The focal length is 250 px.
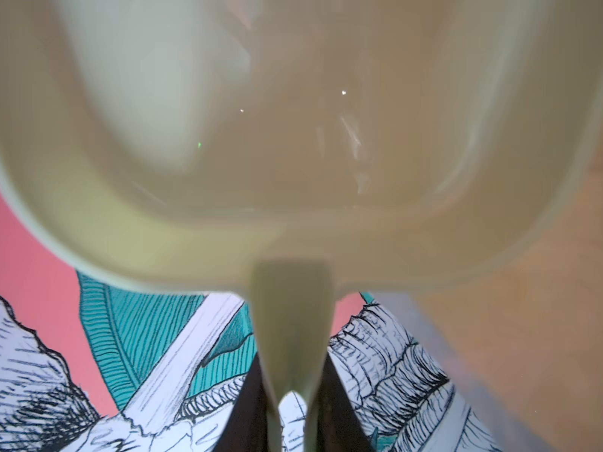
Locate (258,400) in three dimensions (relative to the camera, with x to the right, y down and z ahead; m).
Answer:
(-0.012, 0.046, 0.072)

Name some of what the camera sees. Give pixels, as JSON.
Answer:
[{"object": "pale green dustpan", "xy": [290, 156]}]

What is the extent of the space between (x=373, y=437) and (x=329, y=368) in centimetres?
36.6

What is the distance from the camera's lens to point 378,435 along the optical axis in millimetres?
359

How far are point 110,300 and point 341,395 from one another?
37.5 cm

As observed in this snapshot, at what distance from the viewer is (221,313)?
354 mm

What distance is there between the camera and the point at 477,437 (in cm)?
38.3

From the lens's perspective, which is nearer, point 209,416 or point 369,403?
point 209,416

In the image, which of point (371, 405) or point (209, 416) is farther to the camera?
point (371, 405)

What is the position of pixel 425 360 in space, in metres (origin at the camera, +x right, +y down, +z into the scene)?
(0.184, 0.188, 0.392)

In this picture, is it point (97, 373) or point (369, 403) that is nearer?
point (97, 373)

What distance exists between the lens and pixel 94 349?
31.8 centimetres

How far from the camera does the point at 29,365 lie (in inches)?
11.94

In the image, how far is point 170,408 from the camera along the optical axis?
320mm

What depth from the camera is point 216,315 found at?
0.352 metres

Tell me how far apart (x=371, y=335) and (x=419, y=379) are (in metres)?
0.091

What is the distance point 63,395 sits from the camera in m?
0.303

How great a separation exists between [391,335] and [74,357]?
16.85 inches
